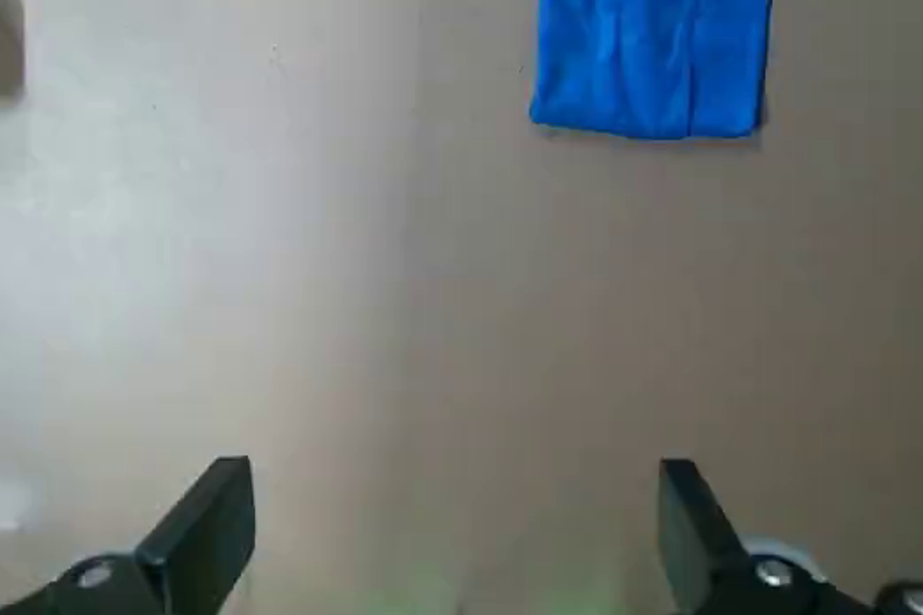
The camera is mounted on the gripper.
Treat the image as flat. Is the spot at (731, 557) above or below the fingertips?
below
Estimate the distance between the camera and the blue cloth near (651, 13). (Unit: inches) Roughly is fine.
~20 inches
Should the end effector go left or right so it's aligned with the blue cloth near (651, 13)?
right
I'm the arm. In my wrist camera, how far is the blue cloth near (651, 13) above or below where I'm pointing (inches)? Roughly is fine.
7 inches up
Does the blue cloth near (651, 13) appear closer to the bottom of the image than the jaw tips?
no
